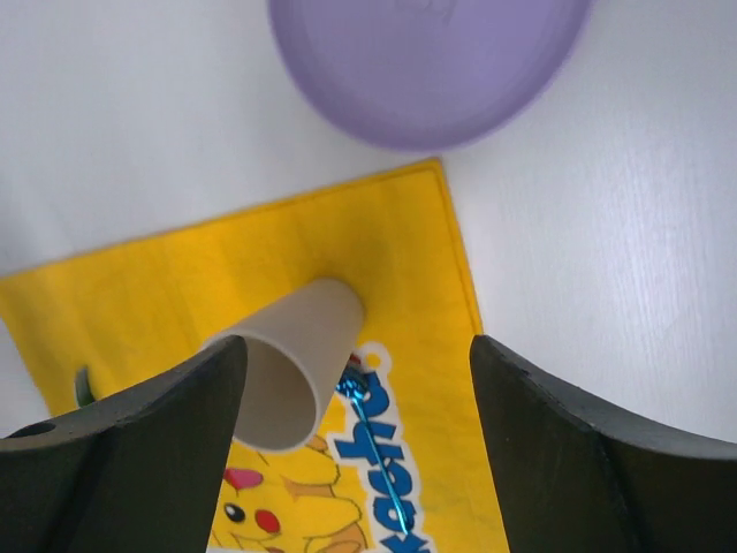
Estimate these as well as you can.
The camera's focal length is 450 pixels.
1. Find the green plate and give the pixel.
No green plate in view.
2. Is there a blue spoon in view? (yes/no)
Yes.
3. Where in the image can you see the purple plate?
<426, 58>
